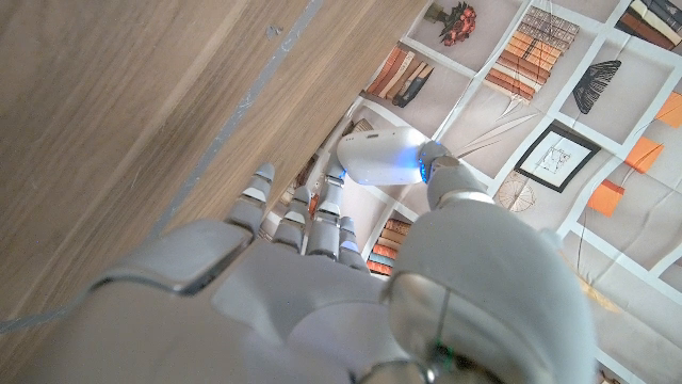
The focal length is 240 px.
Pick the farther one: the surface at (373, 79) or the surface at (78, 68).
The surface at (373, 79).
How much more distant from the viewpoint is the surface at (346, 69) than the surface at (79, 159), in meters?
0.25 m.
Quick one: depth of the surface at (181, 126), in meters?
0.27 m.
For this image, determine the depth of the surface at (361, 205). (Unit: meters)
0.55 m.
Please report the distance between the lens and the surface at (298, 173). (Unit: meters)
0.57 m.
